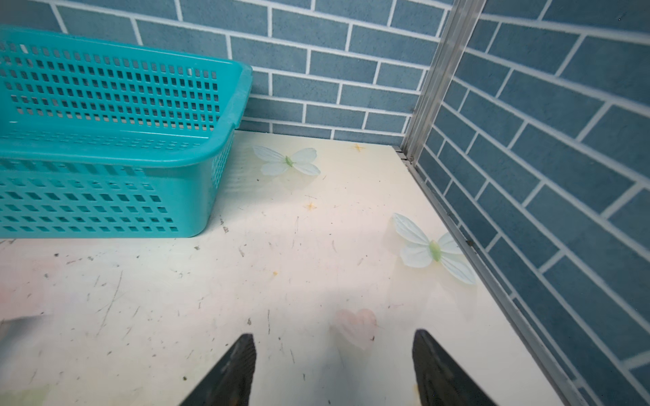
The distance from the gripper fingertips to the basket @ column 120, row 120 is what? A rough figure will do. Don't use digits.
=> Forty-three centimetres.
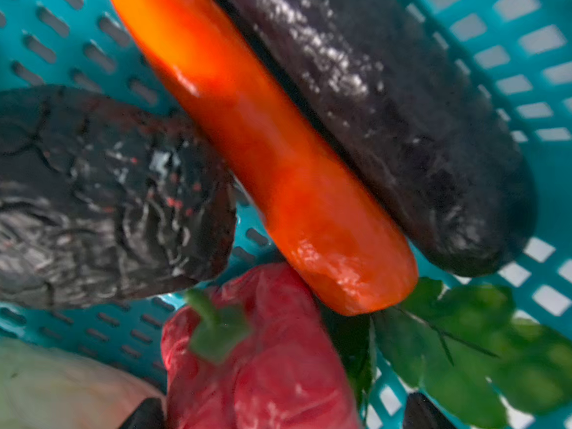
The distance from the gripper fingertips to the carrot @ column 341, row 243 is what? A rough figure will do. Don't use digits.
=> Five centimetres.
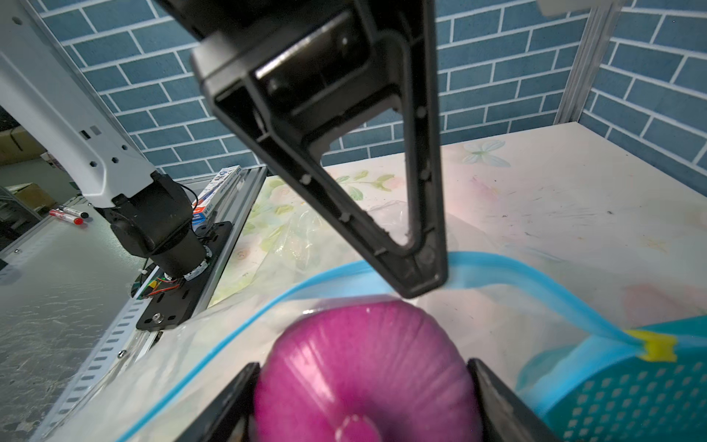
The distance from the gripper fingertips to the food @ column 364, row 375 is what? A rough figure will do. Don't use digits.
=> Three centimetres.
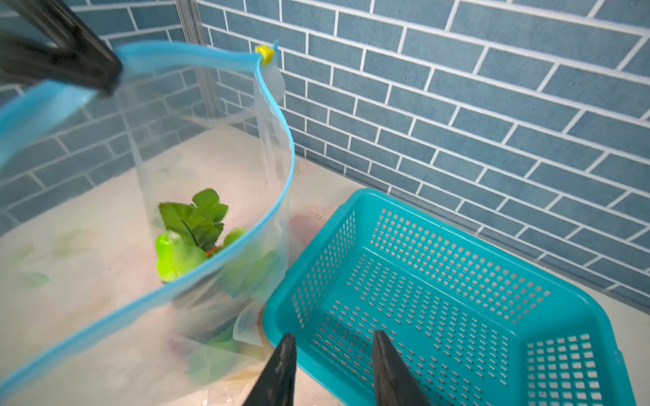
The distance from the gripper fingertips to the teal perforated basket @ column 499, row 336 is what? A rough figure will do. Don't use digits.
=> Forty centimetres.
